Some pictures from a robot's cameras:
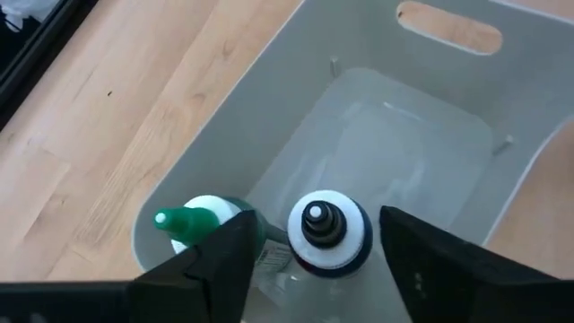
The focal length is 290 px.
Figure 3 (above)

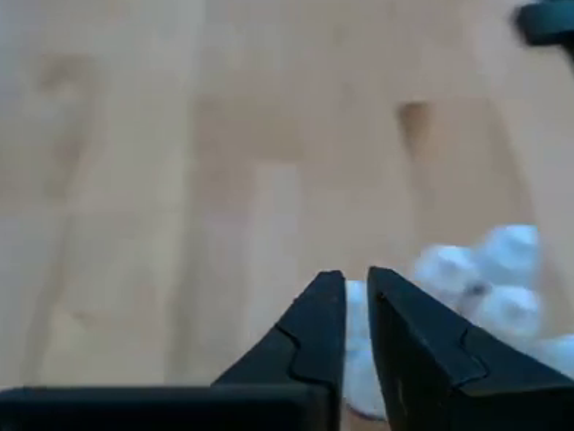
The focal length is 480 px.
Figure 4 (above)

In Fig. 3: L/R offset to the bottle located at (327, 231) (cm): 0.4 right
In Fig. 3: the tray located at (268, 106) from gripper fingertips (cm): 9.2
